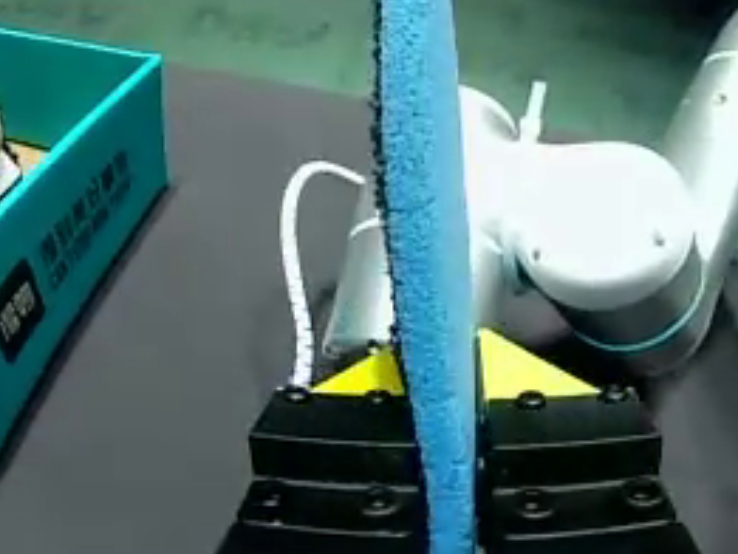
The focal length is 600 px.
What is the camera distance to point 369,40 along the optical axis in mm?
2863

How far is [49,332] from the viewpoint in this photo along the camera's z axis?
40.8 centimetres

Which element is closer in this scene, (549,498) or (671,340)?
(549,498)

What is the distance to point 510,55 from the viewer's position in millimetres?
2909

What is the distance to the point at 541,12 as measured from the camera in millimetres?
3501

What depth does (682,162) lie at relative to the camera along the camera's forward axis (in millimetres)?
361

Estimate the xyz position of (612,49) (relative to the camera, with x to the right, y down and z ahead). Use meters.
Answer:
(1.435, -1.321, 3.148)

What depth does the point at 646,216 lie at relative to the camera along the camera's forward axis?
293 mm

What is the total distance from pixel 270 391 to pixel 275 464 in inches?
14.11

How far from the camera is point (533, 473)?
8.6 cm

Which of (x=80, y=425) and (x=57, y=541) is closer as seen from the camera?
(x=57, y=541)

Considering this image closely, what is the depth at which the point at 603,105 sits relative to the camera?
102.47 inches

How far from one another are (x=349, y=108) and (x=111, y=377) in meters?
0.480

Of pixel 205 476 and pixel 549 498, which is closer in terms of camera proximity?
pixel 549 498

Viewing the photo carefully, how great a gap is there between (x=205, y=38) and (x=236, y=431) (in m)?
2.676

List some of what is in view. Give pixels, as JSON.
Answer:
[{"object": "insole", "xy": [425, 236]}]

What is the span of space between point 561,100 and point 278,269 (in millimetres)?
2408

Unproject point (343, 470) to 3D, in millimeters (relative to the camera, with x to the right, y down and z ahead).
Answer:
(-5, 30, 90)
